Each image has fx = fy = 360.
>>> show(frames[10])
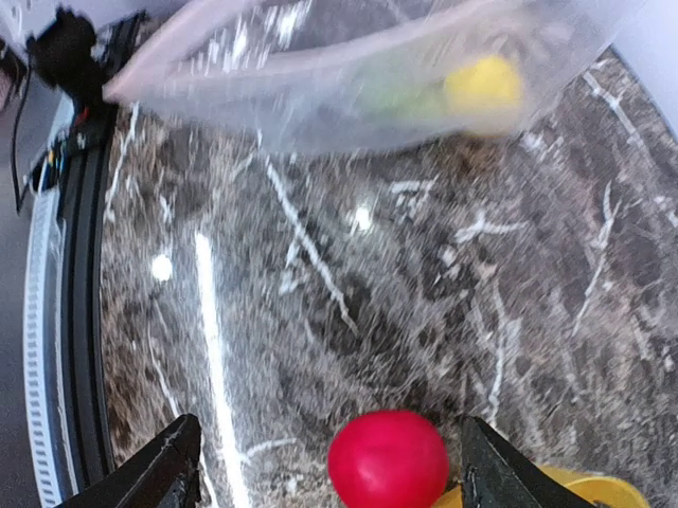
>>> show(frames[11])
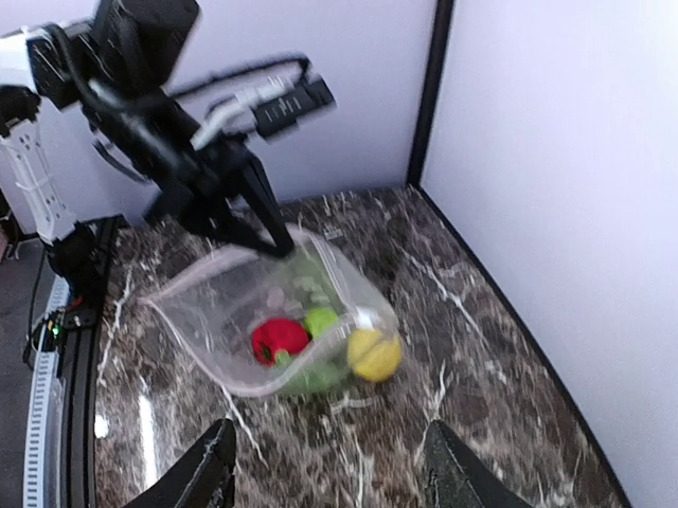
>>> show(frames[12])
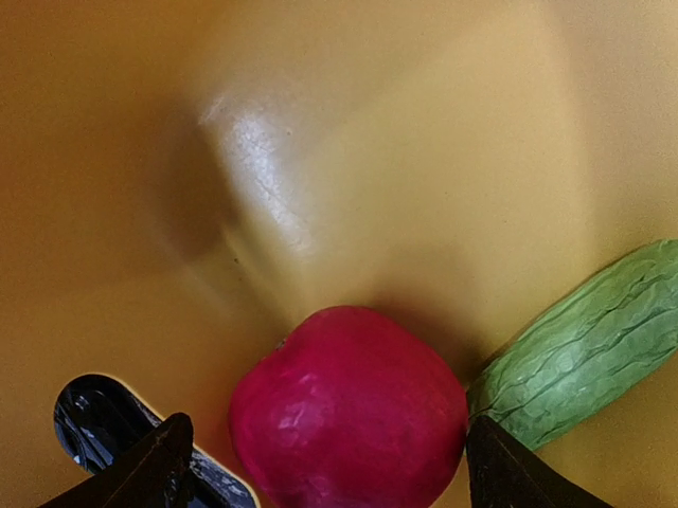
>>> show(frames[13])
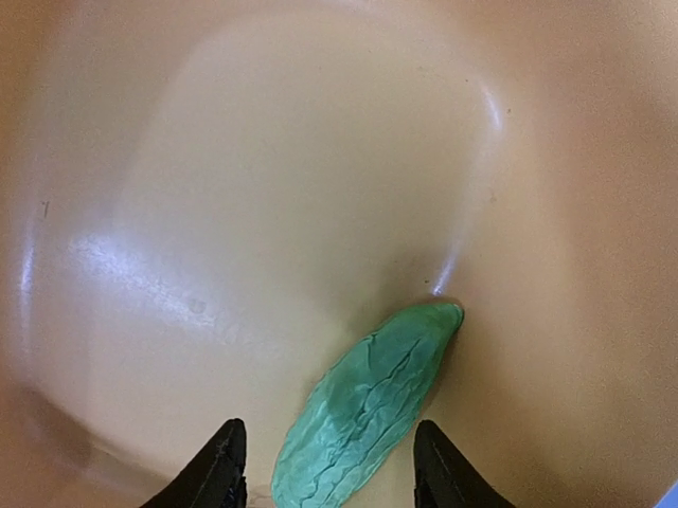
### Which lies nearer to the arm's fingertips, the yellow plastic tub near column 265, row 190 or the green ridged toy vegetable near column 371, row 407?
green ridged toy vegetable

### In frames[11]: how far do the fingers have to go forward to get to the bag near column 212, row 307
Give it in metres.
0.198

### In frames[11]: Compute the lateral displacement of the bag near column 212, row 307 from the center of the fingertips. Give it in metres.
0.106 to the left

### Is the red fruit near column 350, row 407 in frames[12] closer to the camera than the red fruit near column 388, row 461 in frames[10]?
Yes.

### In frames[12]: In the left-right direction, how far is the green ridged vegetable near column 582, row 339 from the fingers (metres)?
0.079 to the right

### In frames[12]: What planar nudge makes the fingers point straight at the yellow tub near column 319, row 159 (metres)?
0.004 to the left, then 0.065 up

